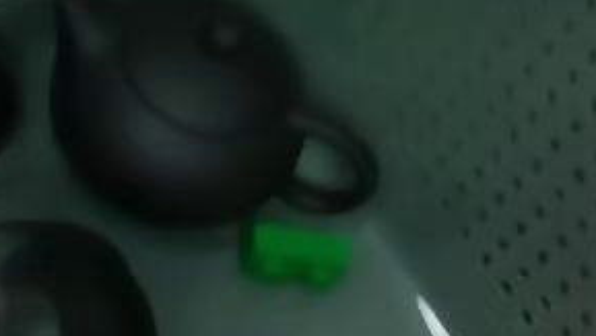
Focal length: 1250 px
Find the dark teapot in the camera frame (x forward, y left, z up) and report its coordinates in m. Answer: (0.357, 0.015, -0.034)
